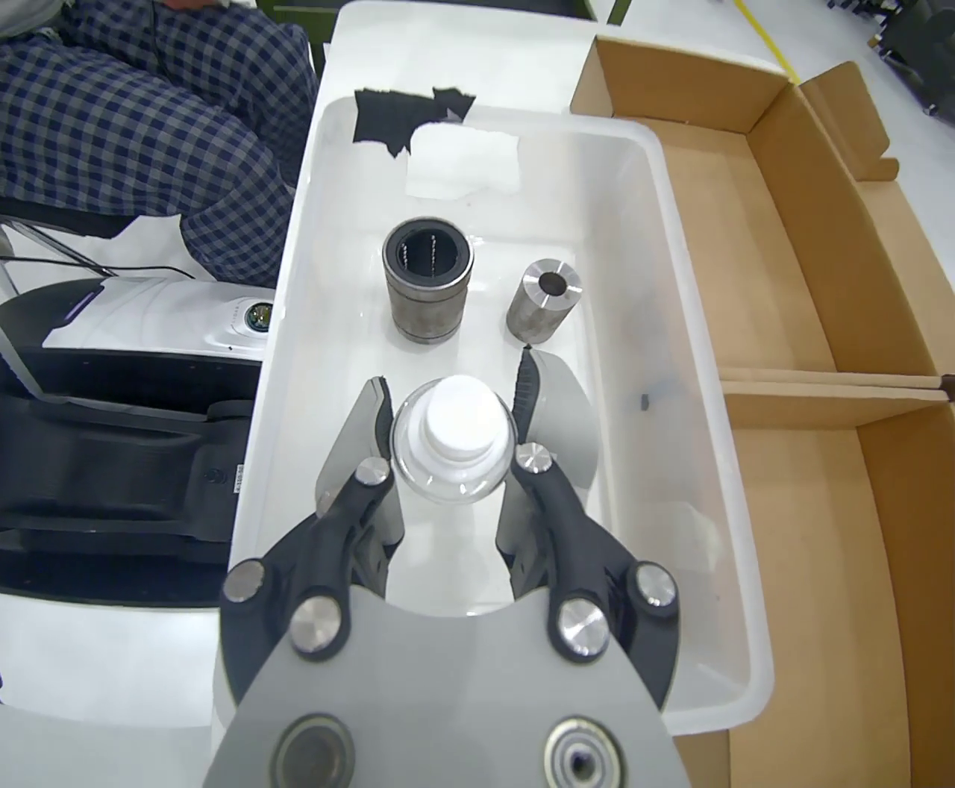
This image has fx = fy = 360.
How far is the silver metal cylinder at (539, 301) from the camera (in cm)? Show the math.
True span ≈ 6.1 cm
Edges: (513, 335), (568, 265)
Span in the image = √((568 − 513)² + (335 − 265)²) = 89 px
Distance from the camera = focal length × true span / span in the image = 360 × 6.1 / 89 = 24.7 cm
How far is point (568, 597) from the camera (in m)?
0.061
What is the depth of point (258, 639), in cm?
6.0
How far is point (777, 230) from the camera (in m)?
0.319
